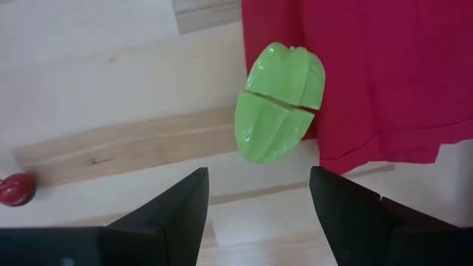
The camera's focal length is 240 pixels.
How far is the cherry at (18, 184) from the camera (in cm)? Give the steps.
Physical span: about 2.4 cm
Edge pixels: (18, 173), (18, 205)
Span in the image = 205 - 173 = 32 px
Depth = focal length * physical span / span in the image = 240 * 2.4 / 32 = 18.0 cm
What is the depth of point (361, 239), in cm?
6.9
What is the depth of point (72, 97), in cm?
17.1
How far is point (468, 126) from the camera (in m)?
0.16
